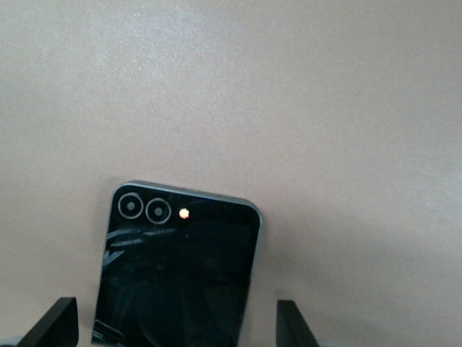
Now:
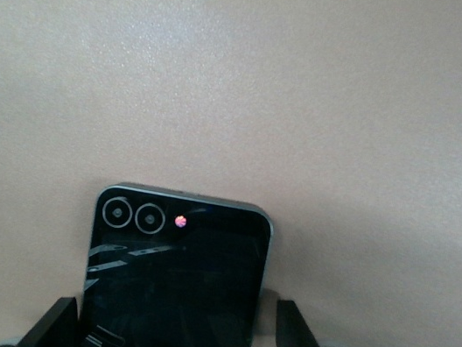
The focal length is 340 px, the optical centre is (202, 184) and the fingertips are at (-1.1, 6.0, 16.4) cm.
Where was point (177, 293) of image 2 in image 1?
[181, 275]
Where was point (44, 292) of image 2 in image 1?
[64, 275]
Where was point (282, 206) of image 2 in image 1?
[270, 201]
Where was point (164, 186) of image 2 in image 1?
[169, 183]
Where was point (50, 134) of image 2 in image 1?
[71, 139]
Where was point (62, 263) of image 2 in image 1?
[81, 250]
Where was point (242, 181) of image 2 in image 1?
[237, 180]
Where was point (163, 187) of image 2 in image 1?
[168, 184]
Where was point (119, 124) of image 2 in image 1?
[131, 130]
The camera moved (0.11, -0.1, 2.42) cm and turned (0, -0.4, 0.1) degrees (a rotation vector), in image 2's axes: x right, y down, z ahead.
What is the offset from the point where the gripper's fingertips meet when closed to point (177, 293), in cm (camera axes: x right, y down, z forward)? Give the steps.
Same point in image 1: (181, 275)
Lens distortion: small
Corrected for the turn = (181, 275) rotated by (0, 0.4, -0.1) degrees = (184, 275)
Disparity in y = 275 − 293 = -18 px
Pixels from centre = 275 − 184 = 91 px
Depth = (focal length × move down − pixels from centre × move ahead) ÷ disparity = (340 × (-0.1) − 91 × 2.42) ÷ (-18) = (-34 − 220.22) ÷ (-18) = -254.22 ÷ (-18) = 14.1 cm
Right of the camera = (x − centre x) × depth ÷ focal length = (177 − 202) × 14.1 ÷ 340 = -1.0 cm
Down from the camera = (y − centre y) × depth ÷ focal length = (293 − 184) × 14.1 ÷ 340 = 4.5 cm
Offset = (right, down, depth) − fingertips = (-1.0, 4.5, 14.1) − (-1.1, 6.0, 16.4) = (0.1, -1.5, -2.3) cm
Between the fingers? maybe
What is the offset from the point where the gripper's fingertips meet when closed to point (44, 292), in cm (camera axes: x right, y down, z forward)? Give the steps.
Same point in image 1: (64, 275)
Lens distortion: small
Corrected for the turn = (64, 275) rotated by (0, 0.4, -0.1) degrees = (67, 275)
Disparity in x = 67 − 44 = 23 px
Pixels from centre = 67 − 202 = -135 px
Depth = (focal length × move right − pixels from centre × move ahead) ÷ disparity = (340 × 0.11 − (-135) × 2.42) ÷ 23 = (37.4 − (-326.7)) ÷ 23 = 364.1 ÷ 23 = 15.8 cm
Right of the camera = (x − centre x) × depth ÷ focal length = (44 − 202) × 15.8 ÷ 340 = -7.3 cm
Down from the camera = (y − centre y) × depth ÷ focal length = (292 − 184) × 15.8 ÷ 340 = 5.0 cm
Offset = (right, down, depth) − fingertips = (-7.3, 5.0, 15.8) − (-1.1, 6.0, 16.4) = (-6.2, -1.0, -0.6) cm
Between the fingers? no
